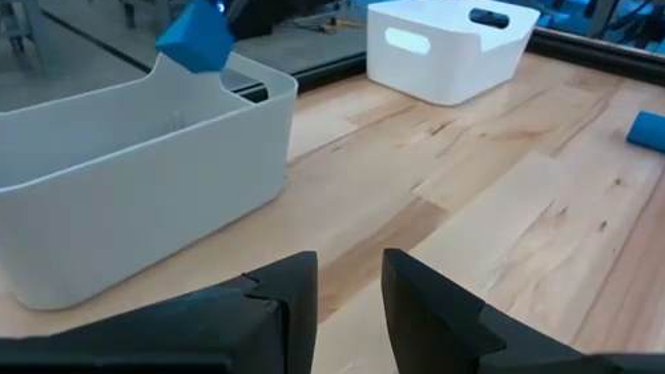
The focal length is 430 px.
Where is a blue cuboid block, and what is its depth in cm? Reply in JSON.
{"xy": [196, 41], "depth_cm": 22.7}
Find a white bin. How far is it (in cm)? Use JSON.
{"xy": [96, 177], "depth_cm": 19.3}
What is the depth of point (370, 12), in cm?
47.9
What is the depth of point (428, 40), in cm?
44.3
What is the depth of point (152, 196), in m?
0.222
